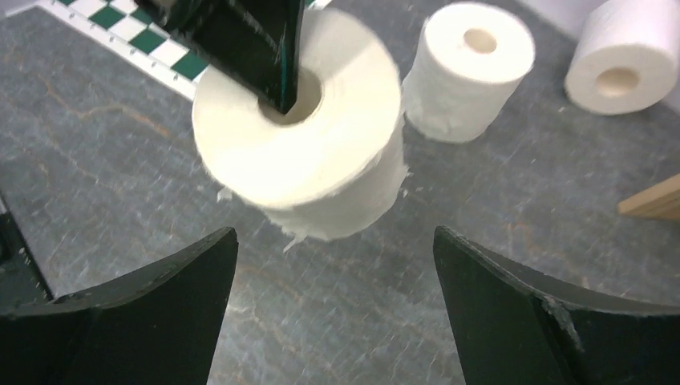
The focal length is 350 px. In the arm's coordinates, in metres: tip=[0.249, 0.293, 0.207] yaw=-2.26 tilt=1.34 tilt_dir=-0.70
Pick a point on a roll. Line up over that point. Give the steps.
Roll: at (305, 160)
Spot straight below the gripper: (324, 303)
Error right in the image ≈ -0.014 m
Error up in the image ≈ 0.035 m
Image right, in the arm's axes = (cos(yaw), sin(yaw)) = (cos(-2.26), sin(-2.26)) = (-0.636, -0.772)
Image up, in the arm's axes = (-sin(yaw), cos(yaw)) = (0.772, -0.636)
Move = error right * image right + error up * image up = -0.014 * (-0.636, -0.772) + 0.035 * (0.772, -0.636) = (0.036, -0.011) m
Goal = tip + move = (0.249, 0.293) + (0.036, -0.011) = (0.285, 0.282) m
Length of the move = sqrt(0.036^2 + (-0.011)^2) = 0.038 m
Lined up already (within 0.02 m)? 0.038 >= 0.02, so no
